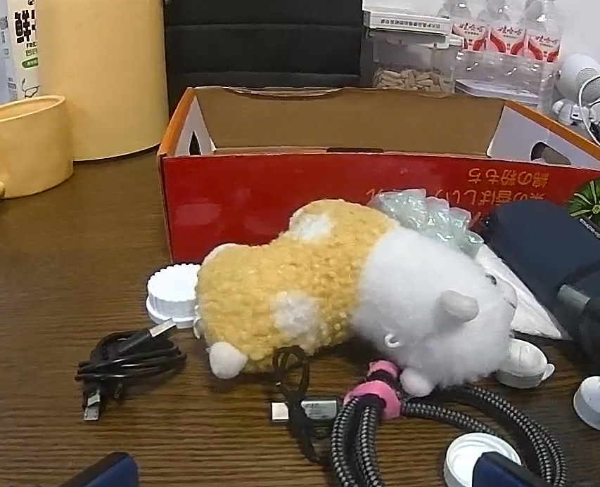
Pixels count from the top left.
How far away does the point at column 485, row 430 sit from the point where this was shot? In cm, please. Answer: 19.3
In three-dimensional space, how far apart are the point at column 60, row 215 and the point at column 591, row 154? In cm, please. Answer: 43.2
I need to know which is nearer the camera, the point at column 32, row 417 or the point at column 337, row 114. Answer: point at column 32, row 417
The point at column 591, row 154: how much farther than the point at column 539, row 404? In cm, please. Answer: 16.3
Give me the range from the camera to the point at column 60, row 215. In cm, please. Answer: 39.6
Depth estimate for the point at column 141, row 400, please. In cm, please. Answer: 21.5
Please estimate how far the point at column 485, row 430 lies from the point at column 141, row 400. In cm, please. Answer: 14.7
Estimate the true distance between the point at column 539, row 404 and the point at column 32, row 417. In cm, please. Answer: 23.1
